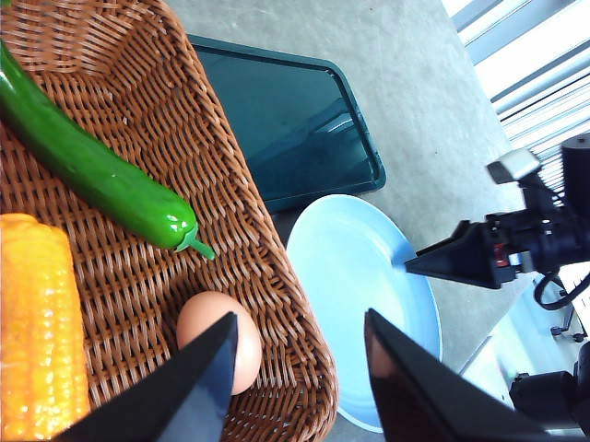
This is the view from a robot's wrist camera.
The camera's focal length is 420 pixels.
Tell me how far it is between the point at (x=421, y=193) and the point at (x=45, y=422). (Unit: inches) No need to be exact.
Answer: Straight line: 19 in.
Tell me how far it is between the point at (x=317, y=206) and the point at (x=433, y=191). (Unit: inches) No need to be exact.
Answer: Straight line: 11 in.
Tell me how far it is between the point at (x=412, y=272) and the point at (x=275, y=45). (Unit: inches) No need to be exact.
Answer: Straight line: 11 in.
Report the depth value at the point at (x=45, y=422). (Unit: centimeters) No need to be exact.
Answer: Looks like 16 cm.
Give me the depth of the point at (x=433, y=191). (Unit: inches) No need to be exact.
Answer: Approximately 23 in.
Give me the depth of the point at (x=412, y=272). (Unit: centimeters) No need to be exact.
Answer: The depth is 44 cm.
